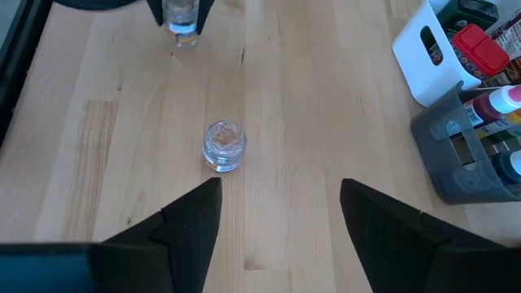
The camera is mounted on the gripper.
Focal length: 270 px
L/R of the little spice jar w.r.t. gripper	Left.
